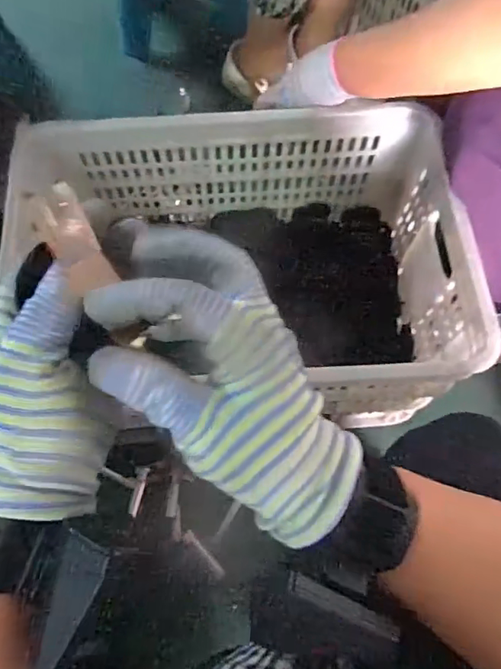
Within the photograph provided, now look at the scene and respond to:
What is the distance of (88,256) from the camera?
256mm

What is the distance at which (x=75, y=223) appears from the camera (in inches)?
9.70

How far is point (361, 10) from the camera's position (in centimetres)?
100.3

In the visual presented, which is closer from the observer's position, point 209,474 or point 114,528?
point 209,474

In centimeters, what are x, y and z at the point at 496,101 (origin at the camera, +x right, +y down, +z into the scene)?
(23.8, -22.6, 50.1)

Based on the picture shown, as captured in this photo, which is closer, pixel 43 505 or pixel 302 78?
pixel 43 505

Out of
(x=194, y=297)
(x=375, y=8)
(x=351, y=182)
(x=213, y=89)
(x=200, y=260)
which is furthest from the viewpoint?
(x=213, y=89)

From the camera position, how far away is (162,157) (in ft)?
2.307

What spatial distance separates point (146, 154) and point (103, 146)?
5.7 centimetres

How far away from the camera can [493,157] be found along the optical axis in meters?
0.528

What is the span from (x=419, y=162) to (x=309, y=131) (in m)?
0.156

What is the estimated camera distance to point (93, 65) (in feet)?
3.727

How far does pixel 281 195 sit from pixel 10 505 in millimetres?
660

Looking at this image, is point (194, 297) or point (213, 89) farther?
point (213, 89)

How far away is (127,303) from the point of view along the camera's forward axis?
8.96 inches

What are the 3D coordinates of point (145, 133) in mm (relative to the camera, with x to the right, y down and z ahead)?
(-136, -259, 668)

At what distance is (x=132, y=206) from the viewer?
2.612ft

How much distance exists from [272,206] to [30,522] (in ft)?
2.177

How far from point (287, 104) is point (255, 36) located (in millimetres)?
334

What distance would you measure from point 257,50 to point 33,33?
51.4 cm

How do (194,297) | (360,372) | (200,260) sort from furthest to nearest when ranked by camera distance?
(360,372) → (200,260) → (194,297)

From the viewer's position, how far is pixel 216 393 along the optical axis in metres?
0.231

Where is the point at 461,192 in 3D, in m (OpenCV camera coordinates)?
(0.238, -0.160, 0.587)
